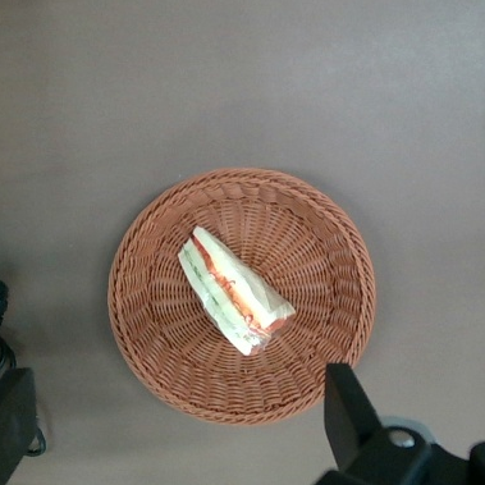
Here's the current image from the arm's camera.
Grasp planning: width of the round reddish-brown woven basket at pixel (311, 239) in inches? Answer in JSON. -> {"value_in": 11.6}
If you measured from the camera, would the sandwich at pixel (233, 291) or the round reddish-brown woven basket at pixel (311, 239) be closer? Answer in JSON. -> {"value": "sandwich"}
